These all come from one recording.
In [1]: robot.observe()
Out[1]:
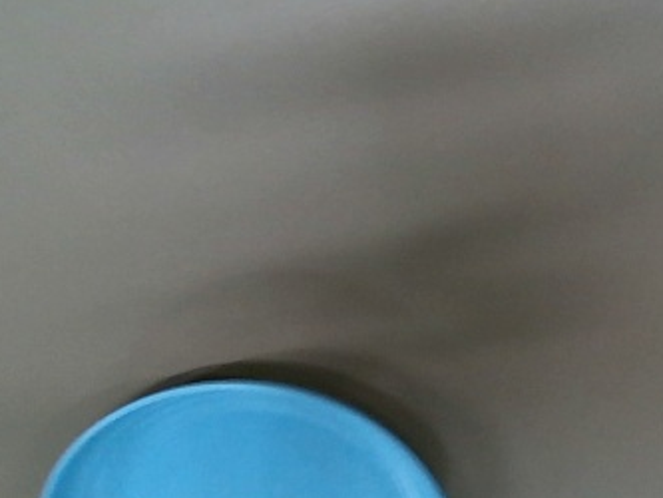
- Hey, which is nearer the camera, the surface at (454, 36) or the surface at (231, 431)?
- The surface at (454, 36)
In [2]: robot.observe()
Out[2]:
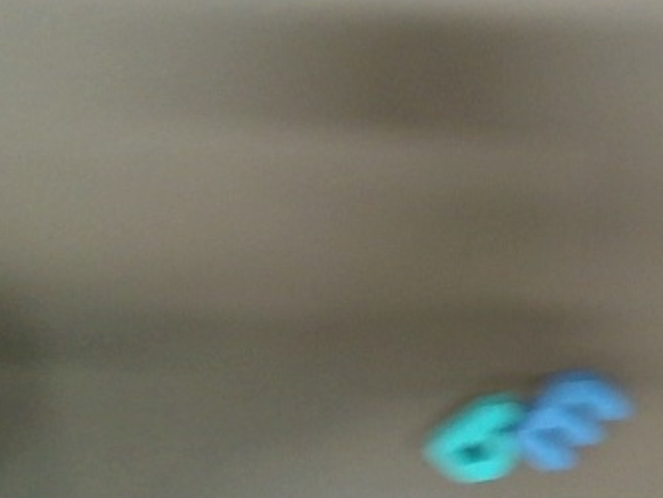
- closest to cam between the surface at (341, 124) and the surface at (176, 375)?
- The surface at (341, 124)
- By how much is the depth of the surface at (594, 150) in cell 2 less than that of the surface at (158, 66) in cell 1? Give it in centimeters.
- 9.3 centimetres
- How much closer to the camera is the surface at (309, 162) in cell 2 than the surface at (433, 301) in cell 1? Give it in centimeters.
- 10.7 centimetres
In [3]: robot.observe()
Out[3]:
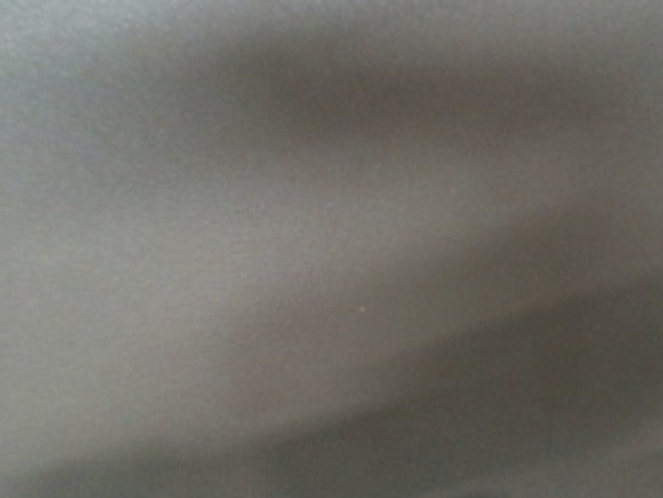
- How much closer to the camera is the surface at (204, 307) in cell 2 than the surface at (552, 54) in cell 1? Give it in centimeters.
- 4.1 centimetres
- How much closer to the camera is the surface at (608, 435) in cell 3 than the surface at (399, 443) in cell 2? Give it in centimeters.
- 11.1 centimetres
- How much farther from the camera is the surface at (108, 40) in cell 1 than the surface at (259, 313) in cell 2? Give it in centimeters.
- 6.1 centimetres
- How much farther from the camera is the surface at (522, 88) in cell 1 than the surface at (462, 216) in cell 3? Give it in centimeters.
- 15.7 centimetres
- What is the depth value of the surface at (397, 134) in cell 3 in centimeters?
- ~14.4 centimetres
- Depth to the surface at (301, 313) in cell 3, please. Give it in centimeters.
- ~15.6 centimetres
